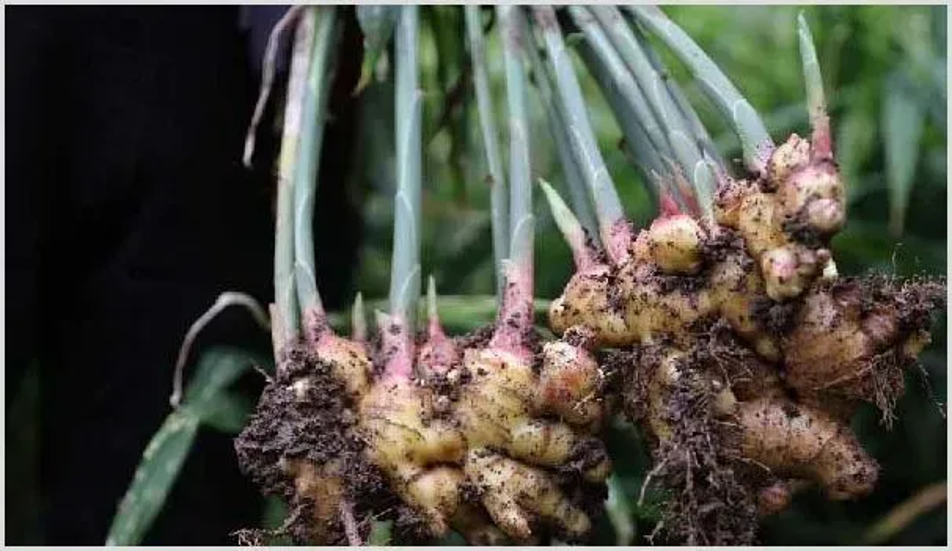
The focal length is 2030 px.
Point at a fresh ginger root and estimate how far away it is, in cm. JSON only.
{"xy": [486, 432], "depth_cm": 83.2}
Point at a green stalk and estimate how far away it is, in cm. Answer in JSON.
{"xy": [288, 187], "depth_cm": 90.3}
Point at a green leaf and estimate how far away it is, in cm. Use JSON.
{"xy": [900, 146], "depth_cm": 131.9}
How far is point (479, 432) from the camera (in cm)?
83.2
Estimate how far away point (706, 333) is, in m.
0.814
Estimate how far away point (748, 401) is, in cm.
82.6
